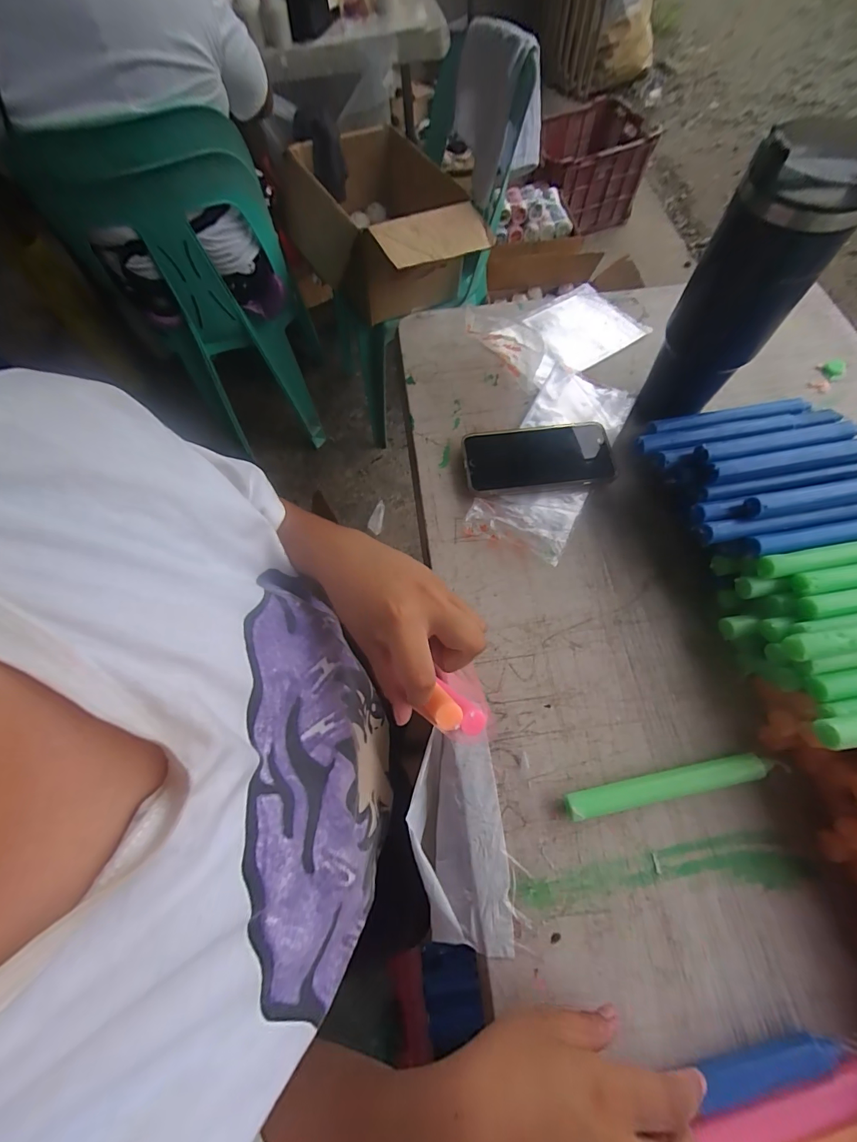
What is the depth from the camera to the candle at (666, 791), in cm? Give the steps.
Opposite edges: (566, 809), (771, 762)
Physical size across the view ≈ 16.6 cm
Size in pixels = √((771 − 566)² + (809 − 762)²) = 210 px
Focal length ≈ 410 px
Depth = focal length × physical size / size in pixels = 410 × 16.6 / 210 = 32.4 cm
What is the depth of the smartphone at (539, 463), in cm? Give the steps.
Opposite edges: (463, 466), (612, 453)
Physical size across the view ≈ 16.4 cm
Size in pixels = √((612 − 463)² + (466 − 453)²) = 150 px
Depth = focal length × physical size / size in pixels = 410 × 16.4 / 150 = 44.8 cm
